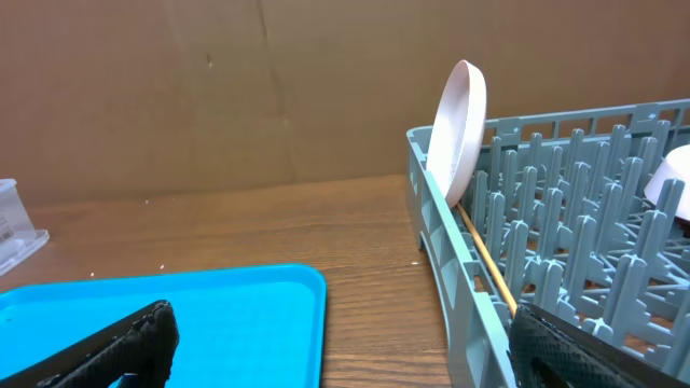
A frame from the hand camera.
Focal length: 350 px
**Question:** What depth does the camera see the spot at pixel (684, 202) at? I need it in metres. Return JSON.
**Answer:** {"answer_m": 0.333}

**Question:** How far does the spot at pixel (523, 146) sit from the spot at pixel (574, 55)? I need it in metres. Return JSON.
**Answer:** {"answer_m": 0.173}

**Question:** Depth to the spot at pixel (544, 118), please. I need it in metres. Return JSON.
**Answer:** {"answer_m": 0.491}

